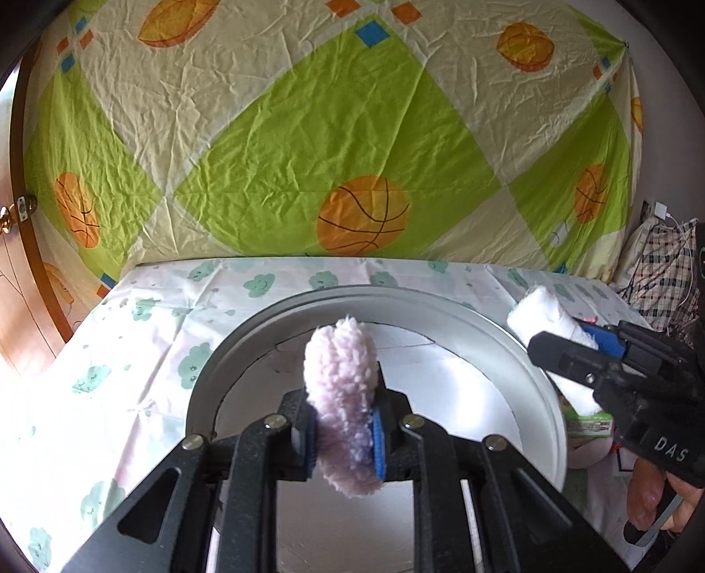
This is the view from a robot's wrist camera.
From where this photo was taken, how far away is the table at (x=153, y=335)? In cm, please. roughly 26.5 cm
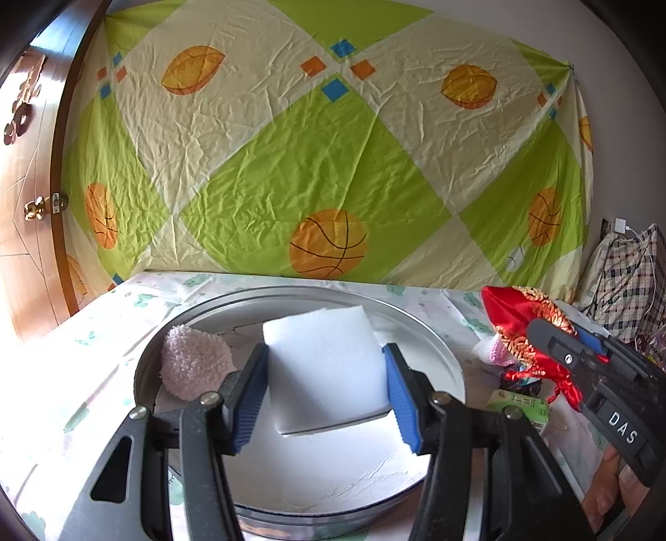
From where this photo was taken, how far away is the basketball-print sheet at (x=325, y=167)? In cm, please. roughly 40.5 cm
